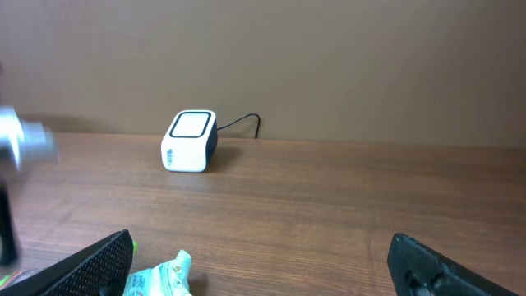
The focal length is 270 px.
<question>Quick sanity check: is the white barcode scanner @ (189, 144) closer than 0.5 m to the end effector tips?</question>
<answer>Yes</answer>
<question>How far is it from the fingertips to the teal packet @ (161, 279)? Report lengths in m. Number only.</question>
<answer>0.21</answer>
